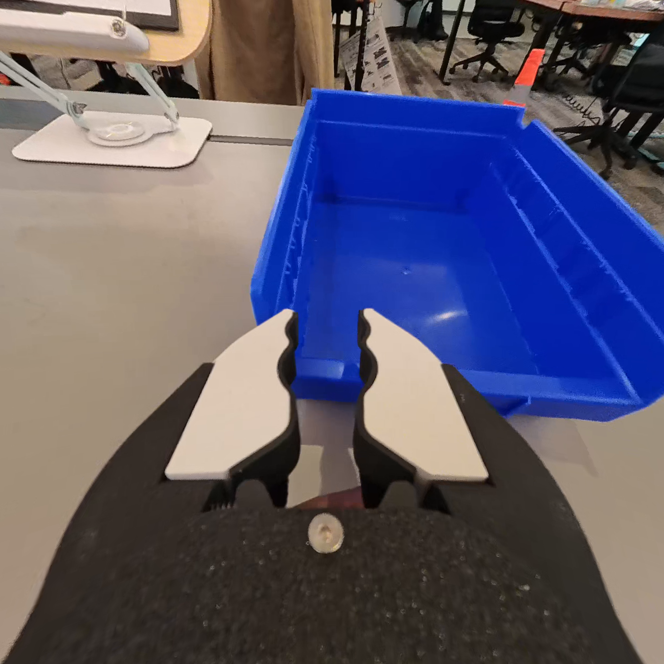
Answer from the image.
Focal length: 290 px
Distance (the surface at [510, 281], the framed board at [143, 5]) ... 42 cm
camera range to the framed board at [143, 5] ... 26 cm
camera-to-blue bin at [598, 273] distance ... 19 cm
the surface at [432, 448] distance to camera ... 7 cm
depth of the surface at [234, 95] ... 137 cm
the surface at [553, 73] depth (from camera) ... 369 cm
